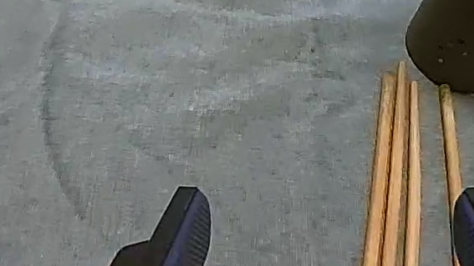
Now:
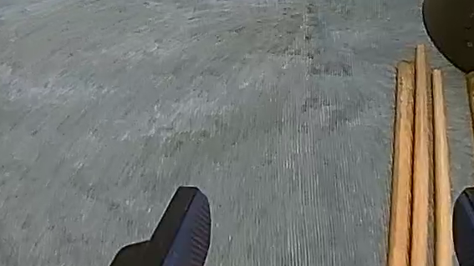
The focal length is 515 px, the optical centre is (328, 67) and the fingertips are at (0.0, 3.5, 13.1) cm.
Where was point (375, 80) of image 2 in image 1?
[363, 85]
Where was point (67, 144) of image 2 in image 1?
[125, 112]
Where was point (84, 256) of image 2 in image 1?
[135, 192]
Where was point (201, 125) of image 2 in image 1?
[229, 106]
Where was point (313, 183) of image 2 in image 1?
[311, 154]
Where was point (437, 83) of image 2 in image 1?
[414, 91]
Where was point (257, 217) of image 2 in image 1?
[268, 174]
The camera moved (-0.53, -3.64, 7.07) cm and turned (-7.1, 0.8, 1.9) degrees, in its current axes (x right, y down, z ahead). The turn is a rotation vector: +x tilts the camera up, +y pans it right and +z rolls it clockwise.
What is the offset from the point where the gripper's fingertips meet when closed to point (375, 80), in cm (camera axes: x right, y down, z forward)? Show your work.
Same point in image 1: (363, 85)
Lens distortion: small
Corrected for the turn = (363, 85) rotated by (7.1, -0.8, -1.9) degrees = (355, 20)
Shift in y = 20 − 80 = -60 px
Pixels from centre = 20 − 67 = -47 px
Depth = (focal length × move down − pixels from centre × move ahead) ÷ shift = (515 × (-3.64) − (-47) × 7.07) ÷ (-60) = (-1874.6 − (-332.29)) ÷ (-60) = -1542.31 ÷ (-60) = 25.7 cm
Right of the camera = (x − centre x) × depth ÷ focal length = (375 − 328) × 25.7 ÷ 515 = 2.3 cm
Down from the camera = (y − centre y) × depth ÷ focal length = (80 − 67) × 25.7 ÷ 515 = 0.6 cm
Offset = (right, down, depth) − fingertips = (2.3, 0.6, 25.7) − (0.0, 3.5, 13.1) = (2.3, -2.9, 12.6) cm
Between the fingers? no
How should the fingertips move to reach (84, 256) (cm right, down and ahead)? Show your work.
Same point in image 1: (135, 192)
Lens distortion: too large to triangulate
Depth ≈ 16.8 cm
Right of the camera ≈ -9.1 cm
Down from the camera ≈ 7.1 cm
Offset = (right, down, depth) − fingertips = (-9.1, 7.1, 16.8) − (0.0, 3.5, 13.1) = (-9.1, 3.6, 3.7) cm
Between the fingers? no
